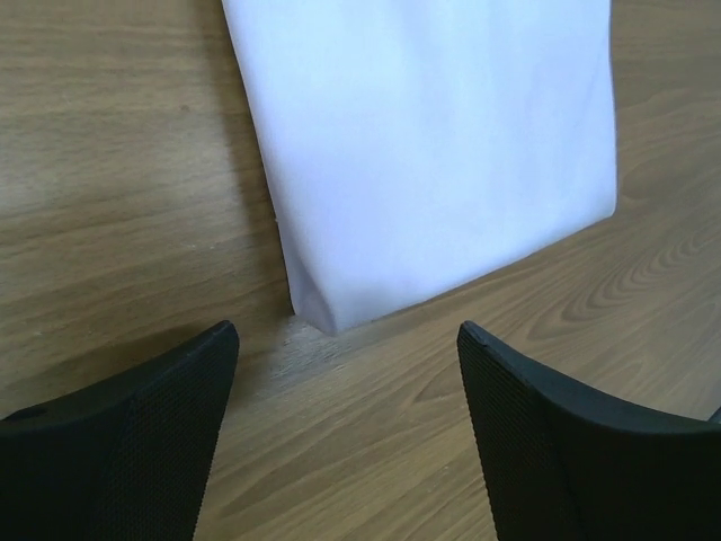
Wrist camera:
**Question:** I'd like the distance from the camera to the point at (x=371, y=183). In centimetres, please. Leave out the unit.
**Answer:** 16.6

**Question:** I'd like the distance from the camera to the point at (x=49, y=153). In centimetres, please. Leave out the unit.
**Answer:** 12.9

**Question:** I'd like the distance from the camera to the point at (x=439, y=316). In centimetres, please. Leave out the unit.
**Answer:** 22.3

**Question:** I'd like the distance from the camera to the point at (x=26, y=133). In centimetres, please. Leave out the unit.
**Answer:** 12.6

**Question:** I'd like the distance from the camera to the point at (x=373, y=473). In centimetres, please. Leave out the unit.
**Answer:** 20.7

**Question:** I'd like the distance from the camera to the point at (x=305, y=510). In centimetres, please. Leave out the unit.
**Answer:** 18.8

